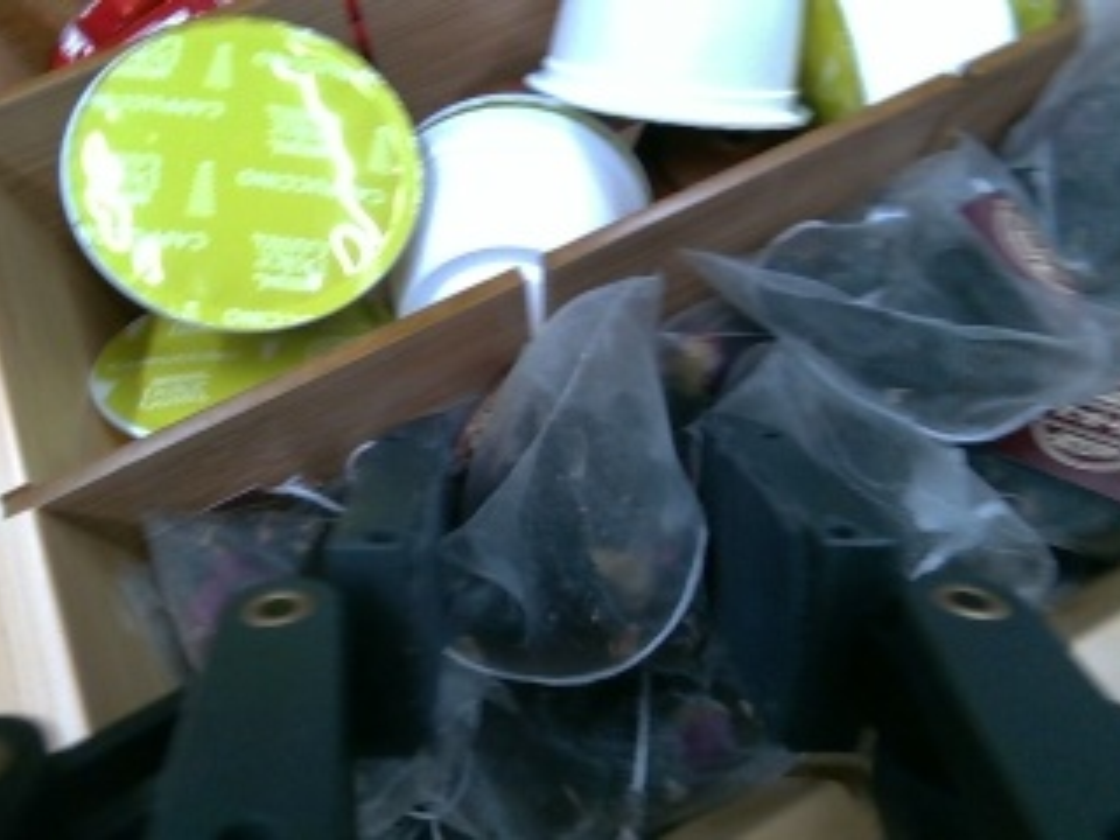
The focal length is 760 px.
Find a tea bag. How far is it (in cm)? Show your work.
Location: (575, 544)
Edge pixels: (550, 320), (588, 679)
Size in the image = √((588 - 550)² + (679 - 320)²) = 361 px
True size ≈ 4.7 cm
Distance from the camera = focal length · true size / size in the image = 760 · 4.7 / 361 = 9.9 cm
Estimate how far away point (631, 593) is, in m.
0.09
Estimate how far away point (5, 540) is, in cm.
8.8
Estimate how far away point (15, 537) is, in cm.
8.8
